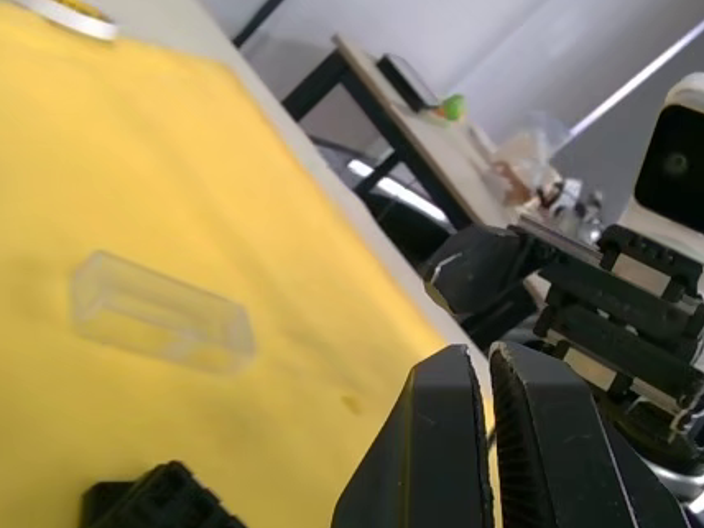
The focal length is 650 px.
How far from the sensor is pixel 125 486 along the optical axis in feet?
0.777

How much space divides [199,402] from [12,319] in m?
0.086

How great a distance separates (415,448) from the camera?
0.067 m

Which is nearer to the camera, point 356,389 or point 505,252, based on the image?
point 505,252

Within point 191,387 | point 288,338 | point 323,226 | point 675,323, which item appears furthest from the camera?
point 323,226

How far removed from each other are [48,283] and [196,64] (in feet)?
1.273

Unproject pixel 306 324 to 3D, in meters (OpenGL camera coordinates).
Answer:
(-0.031, -0.040, -0.435)

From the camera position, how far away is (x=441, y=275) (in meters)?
0.192

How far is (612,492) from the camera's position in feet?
0.199

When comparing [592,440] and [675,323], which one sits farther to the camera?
[675,323]

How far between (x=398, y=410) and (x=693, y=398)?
0.165 m

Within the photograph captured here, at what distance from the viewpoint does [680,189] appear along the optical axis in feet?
0.710

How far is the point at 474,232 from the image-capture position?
20.9 centimetres

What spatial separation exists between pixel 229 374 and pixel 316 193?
1.101 ft

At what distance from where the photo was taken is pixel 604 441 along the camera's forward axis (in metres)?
0.066

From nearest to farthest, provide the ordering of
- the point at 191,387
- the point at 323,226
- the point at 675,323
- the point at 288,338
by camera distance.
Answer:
the point at 675,323 < the point at 191,387 < the point at 288,338 < the point at 323,226

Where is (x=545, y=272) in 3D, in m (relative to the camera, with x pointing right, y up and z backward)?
(0.071, -0.002, -0.232)

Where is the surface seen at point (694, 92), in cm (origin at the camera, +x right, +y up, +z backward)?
(11.6, 5.9, -21.0)

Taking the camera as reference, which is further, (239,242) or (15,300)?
(239,242)

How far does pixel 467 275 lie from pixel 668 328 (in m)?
0.076

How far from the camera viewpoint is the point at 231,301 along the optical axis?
0.353 m

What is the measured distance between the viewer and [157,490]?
0.218m

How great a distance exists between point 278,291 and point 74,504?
22.8cm
